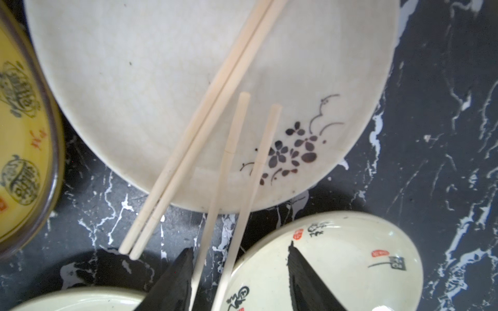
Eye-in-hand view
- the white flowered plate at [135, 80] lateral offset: 6 cm to the left
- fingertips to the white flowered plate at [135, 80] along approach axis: 3 cm
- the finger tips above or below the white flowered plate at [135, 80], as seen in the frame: below
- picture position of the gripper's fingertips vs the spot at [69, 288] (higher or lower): higher
